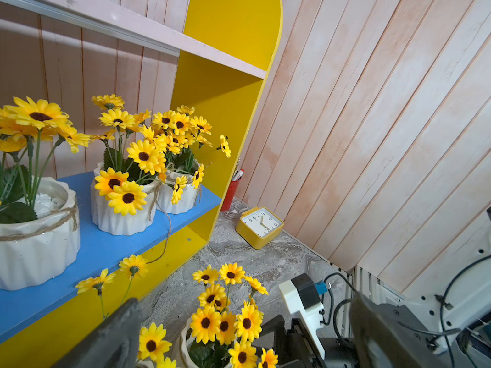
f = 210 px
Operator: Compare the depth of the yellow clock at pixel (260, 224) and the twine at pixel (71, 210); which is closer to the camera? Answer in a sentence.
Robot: From the camera's viewpoint, the closer of the yellow clock at pixel (260, 224) and the twine at pixel (71, 210) is the twine.
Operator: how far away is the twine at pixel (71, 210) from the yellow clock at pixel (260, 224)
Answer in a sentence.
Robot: The actual distance between the yellow clock at pixel (260, 224) and the twine at pixel (71, 210) is close to 0.488 metres.
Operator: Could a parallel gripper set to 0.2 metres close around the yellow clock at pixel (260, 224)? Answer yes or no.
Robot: Yes
